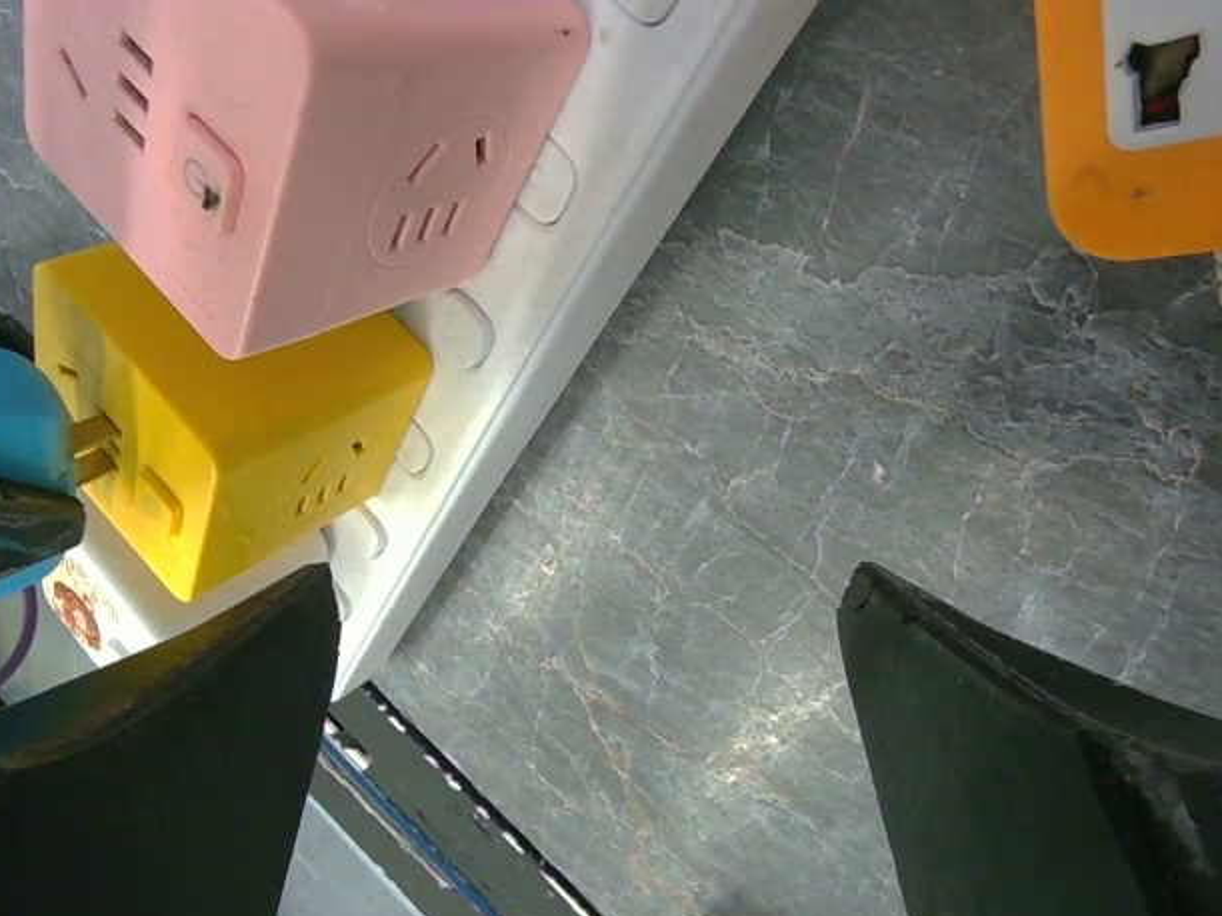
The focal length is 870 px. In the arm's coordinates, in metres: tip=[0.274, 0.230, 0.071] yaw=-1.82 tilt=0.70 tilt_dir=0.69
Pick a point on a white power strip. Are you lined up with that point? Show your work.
White power strip: pixel (681, 61)
Spot straight below the gripper: (751, 442)
Gap right in the picture ≈ -0.005 m
Gap up in the picture ≈ 0.079 m
Picture right, in the arm's axes = (cos(yaw), sin(yaw)) = (cos(-1.82), sin(-1.82)) = (-0.247, -0.969)
Picture up, in the arm's axes = (-sin(yaw), cos(yaw)) = (0.969, -0.247)
Move = gap right * picture right + gap up * picture up = -0.005 * (-0.247, -0.969) + 0.079 * (0.969, -0.247) = (0.078, -0.015) m
Goal = tip + move = (0.274, 0.230) + (0.078, -0.015) = (0.352, 0.215) m
Length of the move = sqrt(0.078^2 + (-0.015)^2) = 0.079 m
Lined up (within 0.02 m)? 0.079 >= 0.02, so no
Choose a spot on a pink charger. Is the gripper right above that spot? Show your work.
Pink charger: pixel (293, 141)
Spot straight below the gripper: (751, 442)
Gap right in the picture ≈ -0.029 m
Gap up in the picture ≈ 0.071 m
Picture right, in the arm's axes = (cos(yaw), sin(yaw)) = (cos(-1.82), sin(-1.82)) = (-0.247, -0.969)
Picture up, in the arm's axes = (-sin(yaw), cos(yaw)) = (0.969, -0.247)
Move = gap right * picture right + gap up * picture up = -0.029 * (-0.247, -0.969) + 0.071 * (0.969, -0.247) = (0.076, 0.011) m
Goal = tip + move = (0.274, 0.230) + (0.076, 0.011) = (0.350, 0.241) m
Length of the move = sqrt(0.076^2 + 0.011^2) = 0.077 m
Lined up (within 0.02 m)? 0.077 >= 0.02, so no
